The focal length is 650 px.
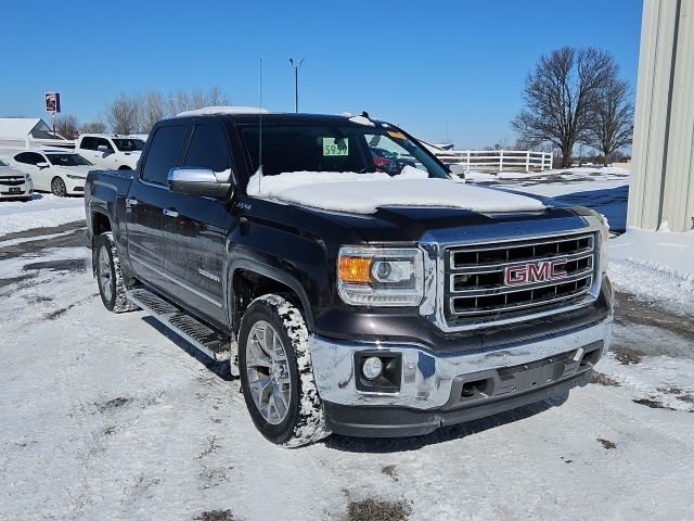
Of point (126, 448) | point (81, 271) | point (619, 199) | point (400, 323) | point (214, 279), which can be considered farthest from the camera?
point (619, 199)

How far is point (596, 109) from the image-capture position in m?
58.1

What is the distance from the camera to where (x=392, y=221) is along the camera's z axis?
10.3 ft

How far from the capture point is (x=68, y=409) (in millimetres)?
4082

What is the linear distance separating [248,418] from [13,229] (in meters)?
11.8

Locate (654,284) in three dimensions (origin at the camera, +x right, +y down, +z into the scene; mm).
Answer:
(3697, 293, 7824)

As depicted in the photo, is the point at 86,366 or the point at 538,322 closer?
the point at 538,322

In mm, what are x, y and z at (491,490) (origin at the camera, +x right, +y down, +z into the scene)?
(697, 1104, 3133)

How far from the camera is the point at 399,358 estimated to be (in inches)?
116

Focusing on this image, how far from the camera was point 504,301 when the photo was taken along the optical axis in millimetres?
3217

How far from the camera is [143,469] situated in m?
3.33

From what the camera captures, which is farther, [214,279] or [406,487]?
[214,279]

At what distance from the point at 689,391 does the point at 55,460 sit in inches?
155

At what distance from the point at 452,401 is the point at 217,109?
10.8 feet

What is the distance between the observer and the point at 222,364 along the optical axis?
16.2 feet

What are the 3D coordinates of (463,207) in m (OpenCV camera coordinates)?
(0.61, -0.28, 3.41)

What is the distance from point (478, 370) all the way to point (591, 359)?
921mm

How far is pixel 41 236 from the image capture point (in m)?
12.7

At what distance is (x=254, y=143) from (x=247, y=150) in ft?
0.32

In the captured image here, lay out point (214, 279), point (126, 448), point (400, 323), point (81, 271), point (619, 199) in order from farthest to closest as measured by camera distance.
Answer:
point (619, 199), point (81, 271), point (214, 279), point (126, 448), point (400, 323)

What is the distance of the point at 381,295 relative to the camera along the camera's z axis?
3031mm

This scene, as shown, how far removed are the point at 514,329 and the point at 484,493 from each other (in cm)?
79

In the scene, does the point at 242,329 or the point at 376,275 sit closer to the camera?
the point at 376,275
